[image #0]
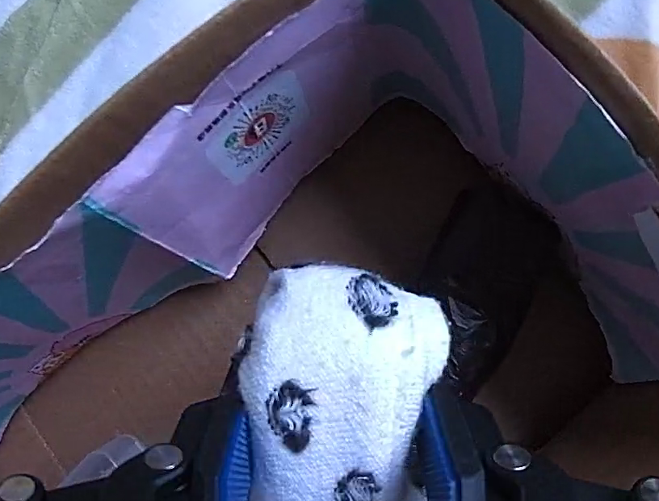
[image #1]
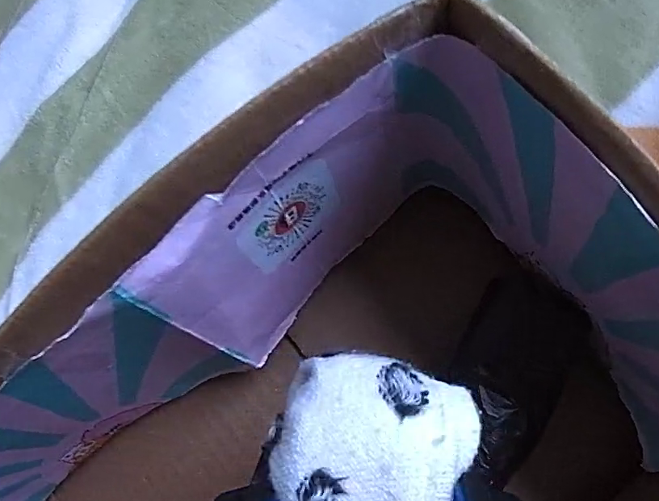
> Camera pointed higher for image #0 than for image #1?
no
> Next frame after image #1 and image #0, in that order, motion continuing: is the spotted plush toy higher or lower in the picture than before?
higher
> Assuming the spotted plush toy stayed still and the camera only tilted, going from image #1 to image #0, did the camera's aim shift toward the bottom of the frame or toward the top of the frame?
toward the bottom of the frame
